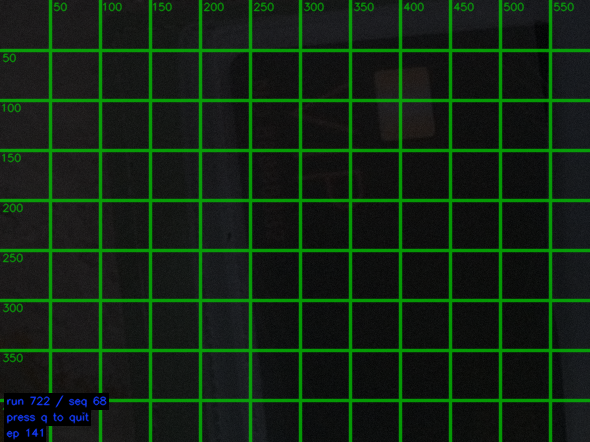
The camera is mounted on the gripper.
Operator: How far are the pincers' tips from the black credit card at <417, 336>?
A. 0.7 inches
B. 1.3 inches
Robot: A
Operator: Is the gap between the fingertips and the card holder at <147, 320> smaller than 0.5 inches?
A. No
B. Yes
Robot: A
